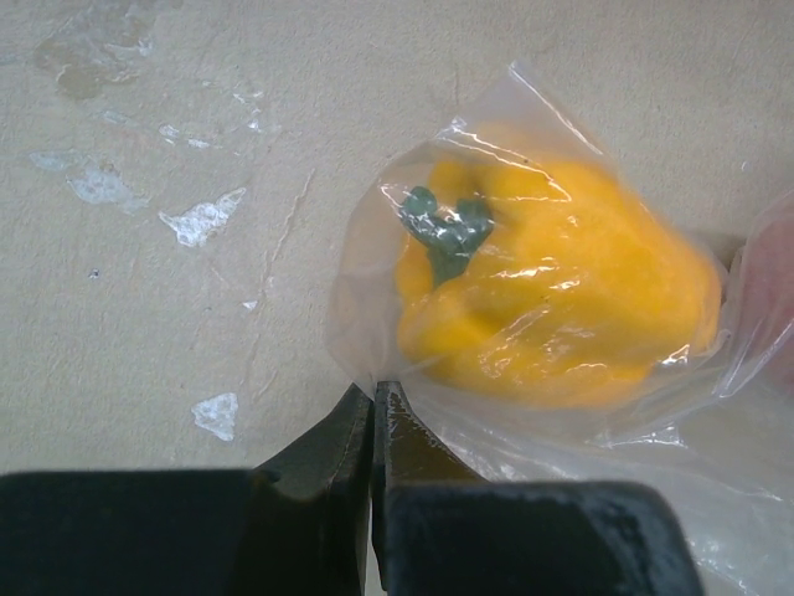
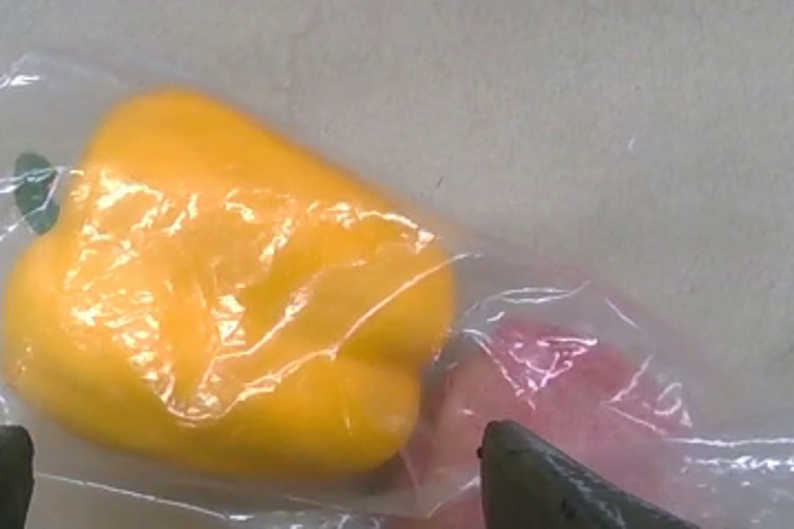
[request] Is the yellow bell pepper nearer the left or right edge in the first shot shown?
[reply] right
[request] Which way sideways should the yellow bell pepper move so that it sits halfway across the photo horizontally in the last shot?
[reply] right
